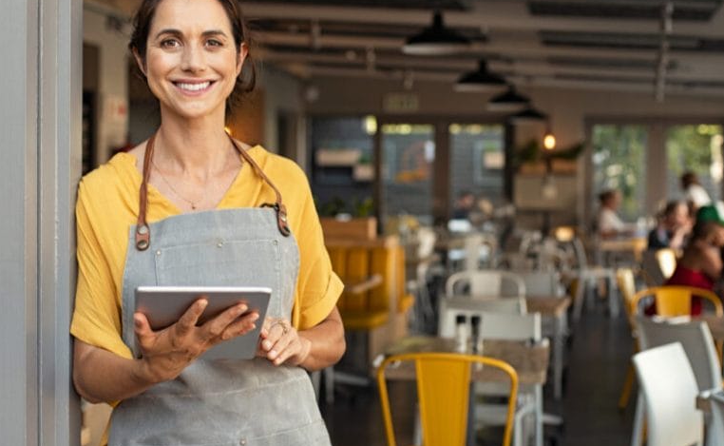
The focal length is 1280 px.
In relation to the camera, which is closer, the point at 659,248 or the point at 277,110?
the point at 659,248

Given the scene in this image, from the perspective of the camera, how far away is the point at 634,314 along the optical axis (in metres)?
7.67

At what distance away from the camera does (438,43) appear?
873cm

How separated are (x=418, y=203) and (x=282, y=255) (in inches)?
751

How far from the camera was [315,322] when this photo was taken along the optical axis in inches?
87.0

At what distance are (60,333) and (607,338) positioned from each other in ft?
35.0

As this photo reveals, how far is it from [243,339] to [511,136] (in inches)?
756

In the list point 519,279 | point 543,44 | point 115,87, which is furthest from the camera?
point 543,44

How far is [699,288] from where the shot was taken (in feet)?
27.6

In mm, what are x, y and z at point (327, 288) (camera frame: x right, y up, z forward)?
(-60, -114, 2230)

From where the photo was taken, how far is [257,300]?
1.79 m

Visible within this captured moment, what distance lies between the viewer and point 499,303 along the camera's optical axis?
710 cm

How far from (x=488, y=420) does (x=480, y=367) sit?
3.83 feet

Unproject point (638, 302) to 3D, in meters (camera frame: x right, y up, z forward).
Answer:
(2.18, -0.63, 10.17)

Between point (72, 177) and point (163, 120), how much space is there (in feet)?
0.65

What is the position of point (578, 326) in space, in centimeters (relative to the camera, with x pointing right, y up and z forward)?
(225, -108, 1339)

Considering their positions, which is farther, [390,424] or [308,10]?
[308,10]

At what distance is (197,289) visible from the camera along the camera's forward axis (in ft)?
5.77

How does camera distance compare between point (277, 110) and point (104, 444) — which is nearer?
point (104, 444)

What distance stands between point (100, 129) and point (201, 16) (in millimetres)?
9997

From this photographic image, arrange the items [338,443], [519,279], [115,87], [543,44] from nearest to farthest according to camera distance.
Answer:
[338,443] → [519,279] → [115,87] → [543,44]

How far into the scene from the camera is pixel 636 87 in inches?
788

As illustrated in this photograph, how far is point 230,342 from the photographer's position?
190 centimetres
